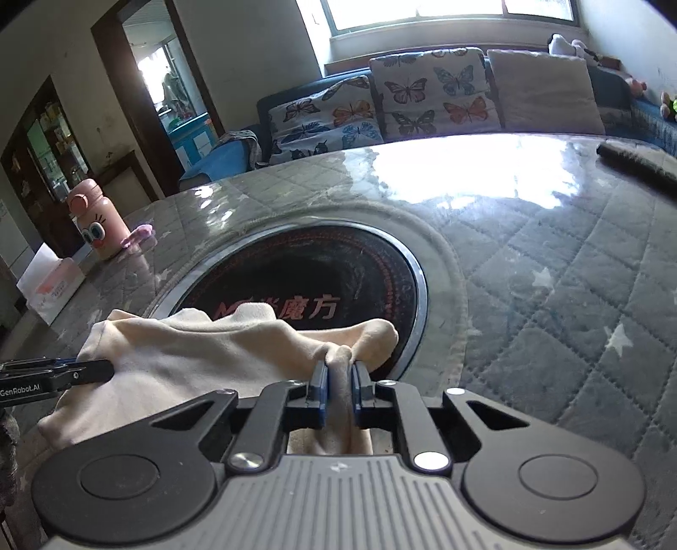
Input: Which one is closer to the lens, point 320,178 or point 408,537, in this image?
Output: Point 408,537.
Input: Out of the round black induction cooktop near 322,288 and point 555,405, which is closer in?
Output: Point 555,405.
Input: How far do you reckon point 276,452 is from the round black induction cooktop near 322,288? Roughly is fine.
Output: Approximately 19 centimeters.
Input: Point 309,42 vs point 276,452: how much deeper into the scene is the first? Roughly is fine.
Output: Approximately 135 centimeters.
